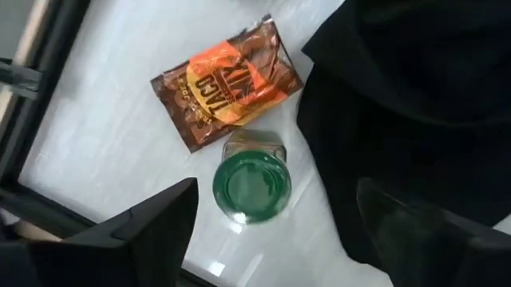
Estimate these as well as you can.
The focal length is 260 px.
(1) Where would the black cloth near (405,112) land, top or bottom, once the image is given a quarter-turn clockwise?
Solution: bottom
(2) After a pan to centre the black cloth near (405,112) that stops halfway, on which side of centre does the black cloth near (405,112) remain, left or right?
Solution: right
